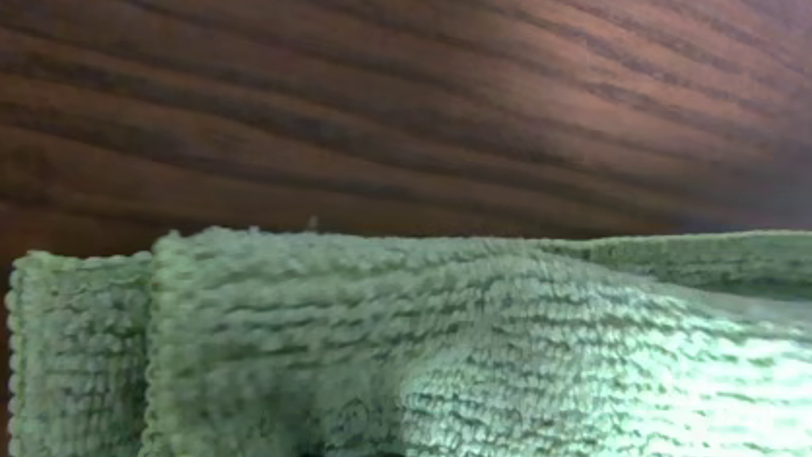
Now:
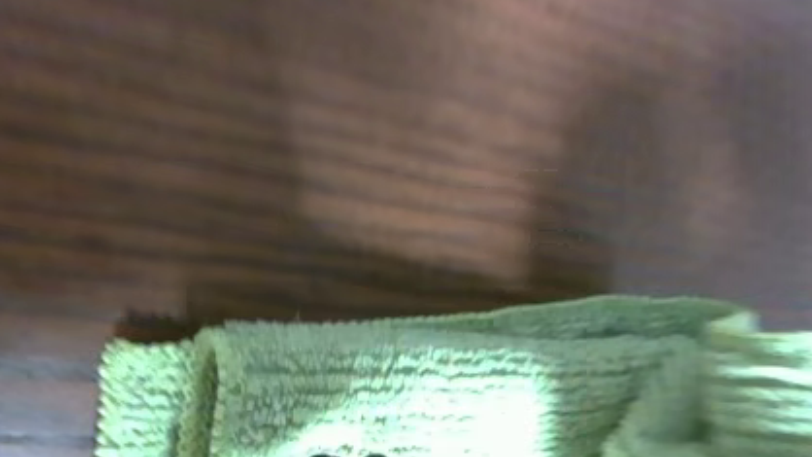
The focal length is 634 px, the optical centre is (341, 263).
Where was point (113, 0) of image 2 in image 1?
out of view
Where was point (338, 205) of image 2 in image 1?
out of view
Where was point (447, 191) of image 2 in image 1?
[435, 2]
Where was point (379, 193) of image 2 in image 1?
out of view
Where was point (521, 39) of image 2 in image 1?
out of view
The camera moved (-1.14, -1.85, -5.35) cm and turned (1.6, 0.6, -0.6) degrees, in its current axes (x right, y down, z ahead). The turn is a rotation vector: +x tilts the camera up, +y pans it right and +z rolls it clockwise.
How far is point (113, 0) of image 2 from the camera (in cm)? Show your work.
Match in image 1: out of view, so can't triangulate
Estimated depth ≈ 10.3 cm
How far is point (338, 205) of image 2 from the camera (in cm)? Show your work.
Match in image 1: out of view, so can't triangulate
Estimated depth ≈ 13.2 cm
